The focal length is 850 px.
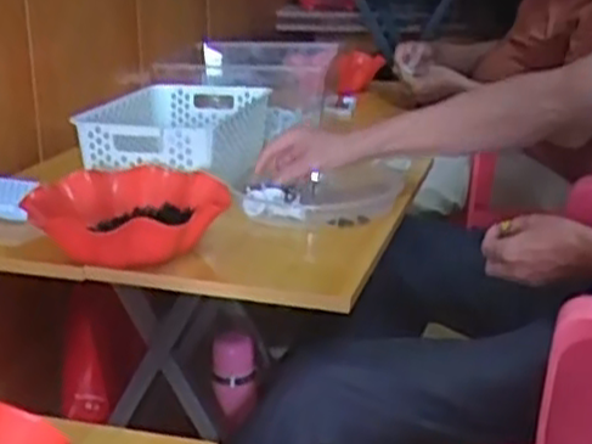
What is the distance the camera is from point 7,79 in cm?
136.2

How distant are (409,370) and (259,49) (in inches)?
34.71

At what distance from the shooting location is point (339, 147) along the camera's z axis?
116.3 centimetres

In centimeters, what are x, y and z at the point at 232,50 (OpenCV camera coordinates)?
(-12.5, -34.0, 168.6)

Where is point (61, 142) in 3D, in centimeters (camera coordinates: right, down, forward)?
(-41.6, -14.0, 149.8)

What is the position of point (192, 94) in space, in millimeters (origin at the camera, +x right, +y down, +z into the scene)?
(-159, -197, 1310)

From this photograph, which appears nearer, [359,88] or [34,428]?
[34,428]

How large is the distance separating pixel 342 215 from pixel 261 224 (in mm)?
101

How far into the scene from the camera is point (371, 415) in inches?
35.70

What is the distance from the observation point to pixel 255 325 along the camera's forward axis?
133.2 centimetres

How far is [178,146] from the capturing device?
106.3 cm

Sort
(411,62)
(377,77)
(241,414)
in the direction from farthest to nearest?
1. (377,77)
2. (411,62)
3. (241,414)

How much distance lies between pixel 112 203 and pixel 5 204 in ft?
0.519

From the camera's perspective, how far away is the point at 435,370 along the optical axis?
90.3 centimetres

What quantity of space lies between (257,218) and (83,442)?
1.545 ft

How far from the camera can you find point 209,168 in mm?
1077

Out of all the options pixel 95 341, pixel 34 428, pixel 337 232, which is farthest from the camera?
pixel 95 341

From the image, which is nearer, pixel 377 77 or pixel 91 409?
pixel 91 409

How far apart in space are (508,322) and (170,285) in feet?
1.823

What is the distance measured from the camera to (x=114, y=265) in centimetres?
89.9

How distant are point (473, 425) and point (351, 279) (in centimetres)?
29.2

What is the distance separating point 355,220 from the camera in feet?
3.445

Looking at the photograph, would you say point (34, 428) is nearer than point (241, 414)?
Yes
